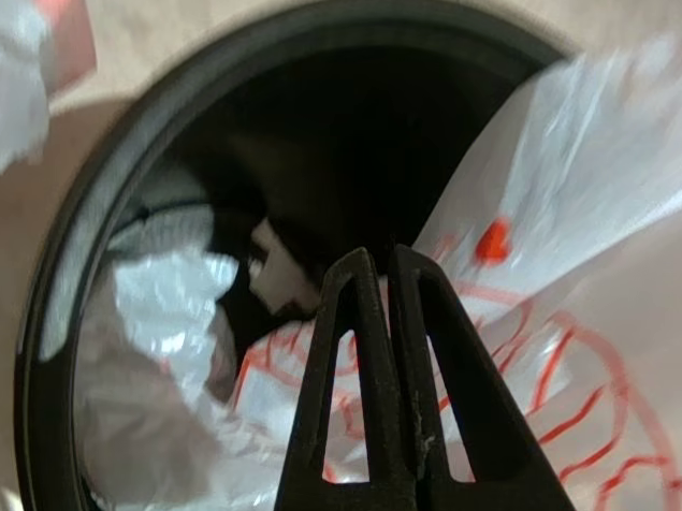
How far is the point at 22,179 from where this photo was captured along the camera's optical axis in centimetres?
42.5

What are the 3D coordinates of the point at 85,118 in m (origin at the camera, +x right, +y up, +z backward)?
(-0.164, 0.087, -0.447)

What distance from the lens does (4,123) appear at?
0.252 metres

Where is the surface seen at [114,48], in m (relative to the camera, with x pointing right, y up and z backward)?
(-0.149, 0.134, -0.461)

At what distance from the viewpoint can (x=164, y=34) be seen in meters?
0.479

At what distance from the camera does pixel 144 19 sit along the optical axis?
0.472 metres

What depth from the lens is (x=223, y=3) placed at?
50.5 cm

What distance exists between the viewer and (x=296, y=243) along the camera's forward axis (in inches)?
18.04

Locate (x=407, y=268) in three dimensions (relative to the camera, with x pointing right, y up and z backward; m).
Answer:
(0.011, -0.002, -0.122)

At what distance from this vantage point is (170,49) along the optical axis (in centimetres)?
48.0

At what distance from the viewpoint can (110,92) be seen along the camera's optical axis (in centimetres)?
45.7

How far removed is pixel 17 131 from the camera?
0.856 feet
